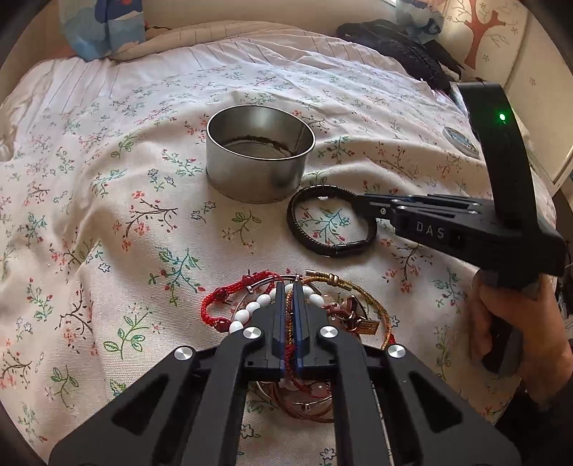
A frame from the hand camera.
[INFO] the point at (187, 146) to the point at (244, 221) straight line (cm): 12
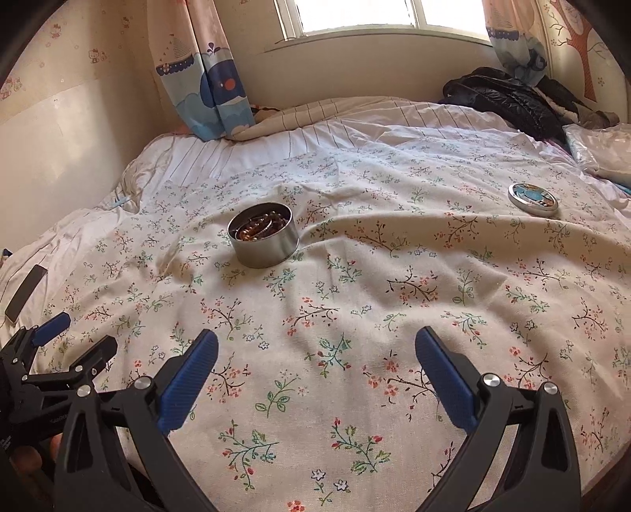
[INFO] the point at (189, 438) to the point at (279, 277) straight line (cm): 21
